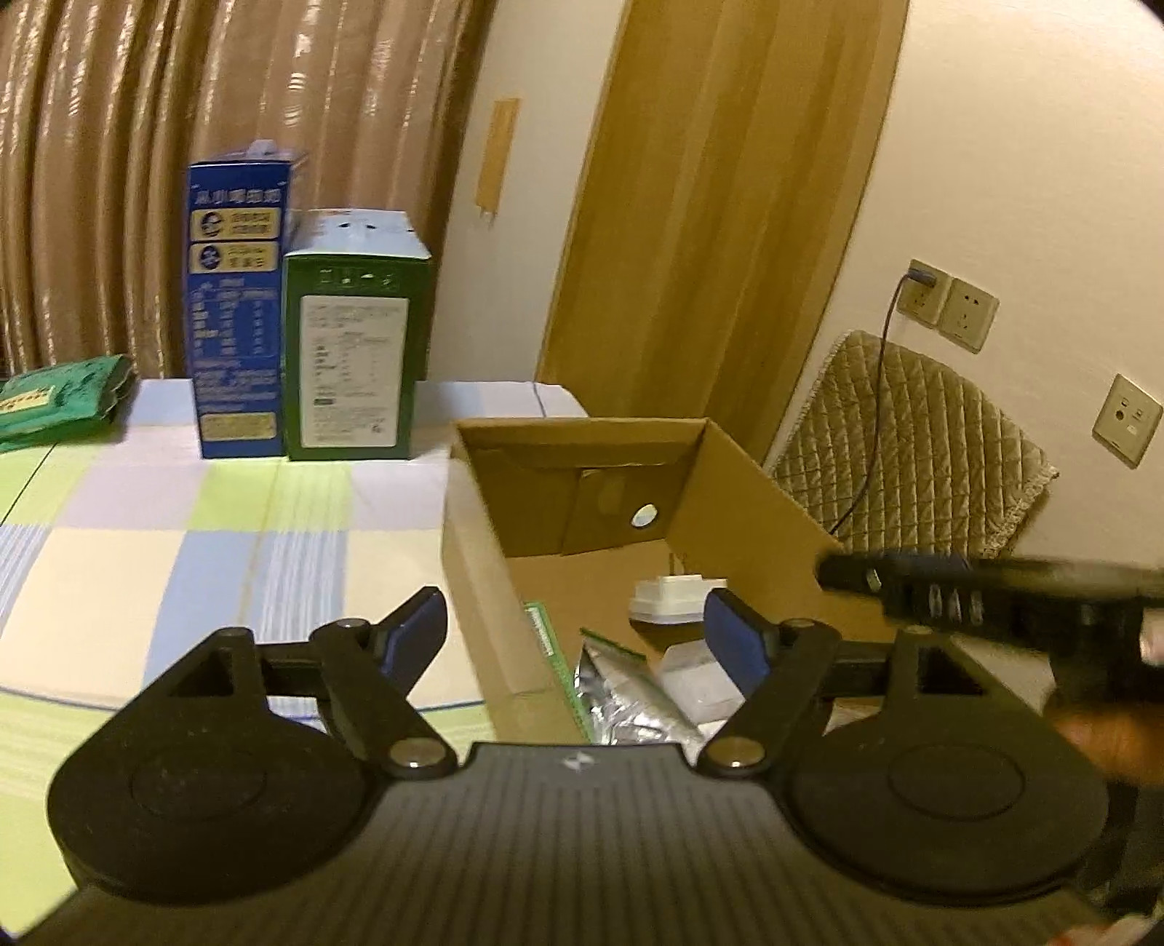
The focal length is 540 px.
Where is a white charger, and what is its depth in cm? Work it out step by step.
Pixel: (674, 597)
Endpoints: (675, 575), (678, 624)
Apparent size = √((678 − 675)² + (624 − 575)²) = 49 px
Physical size ≈ 3.5 cm
Depth = focal length × physical size / apparent size = 540 × 3.5 / 49 = 38.6 cm
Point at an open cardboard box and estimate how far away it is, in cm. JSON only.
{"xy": [764, 503], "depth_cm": 36.8}
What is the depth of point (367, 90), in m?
0.992
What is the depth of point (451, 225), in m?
1.187
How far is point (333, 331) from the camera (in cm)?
40.8
